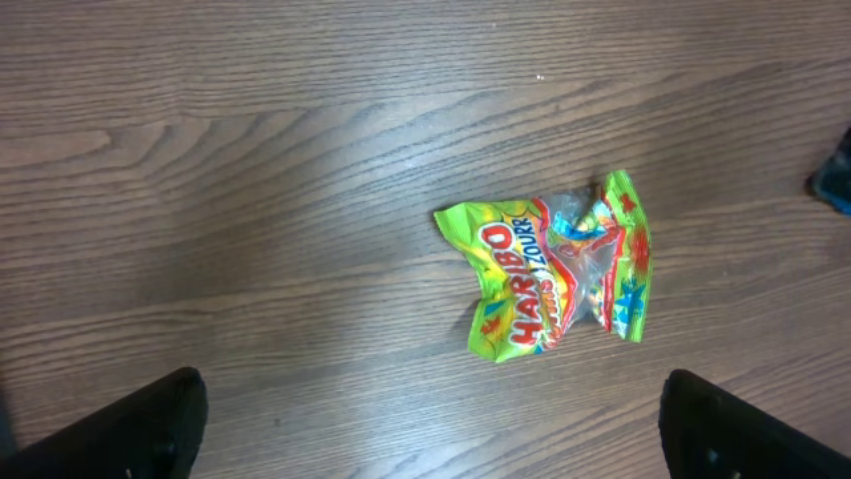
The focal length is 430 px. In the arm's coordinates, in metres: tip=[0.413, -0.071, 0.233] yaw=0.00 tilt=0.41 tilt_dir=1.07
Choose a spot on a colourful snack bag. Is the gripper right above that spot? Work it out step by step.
Colourful snack bag: pixel (556, 246)
Where the gripper would land: (363, 253)
Error right in the picture ≈ 0.140 m
Error up in the picture ≈ 0.007 m
Picture right, in the arm's axes = (cos(yaw), sin(yaw)) = (cos(0.00), sin(0.00)) = (1.000, 0.000)
Picture up, in the arm's axes = (-sin(yaw), cos(yaw)) = (0.000, 1.000)
Move = error right · picture right + error up · picture up = 0.140 · (1.000, 0.000) + 0.007 · (0.000, 1.000) = (0.140, 0.007) m
New position = tip + move = (0.413, -0.071) + (0.140, 0.007) = (0.553, -0.064) m
Distance to move = √(0.140² + 0.007²) = 0.140 m
Lined up (within 0.02 m)? 0.140 ≥ 0.02, so no
